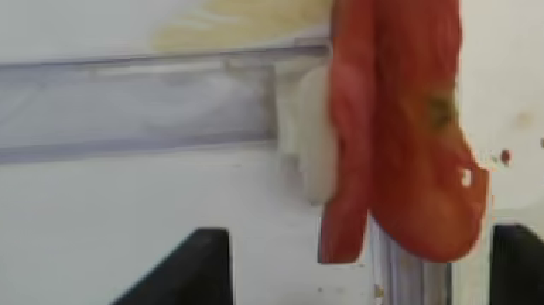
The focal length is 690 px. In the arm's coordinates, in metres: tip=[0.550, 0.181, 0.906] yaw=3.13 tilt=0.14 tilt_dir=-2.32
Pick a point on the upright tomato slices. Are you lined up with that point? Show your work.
Upright tomato slices: at (401, 148)
Going straight down, the gripper lands at: (333, 146)
Offset right in the picture ≈ 0.020 m
Offset up in the picture ≈ -0.003 m
Picture right, in the arm's axes = (cos(yaw), sin(yaw)) = (cos(3.13), sin(3.13)) = (-1.000, 0.012)
Picture up, in the arm's axes = (-sin(yaw), cos(yaw)) = (-0.012, -1.000)
Move = offset right × picture right + offset up × picture up = 0.020 × (-1.000, 0.012) + (-0.003) × (-0.012, -1.000) = (-0.020, 0.003) m
Target = tip + move = (0.550, 0.181) + (-0.020, 0.003) = (0.530, 0.184) m
Distance to move = √((-0.020)² + 0.003²) = 0.02022 m
Lined up (within 0.02 m)? 0.02022 ≥ 0.02, so no
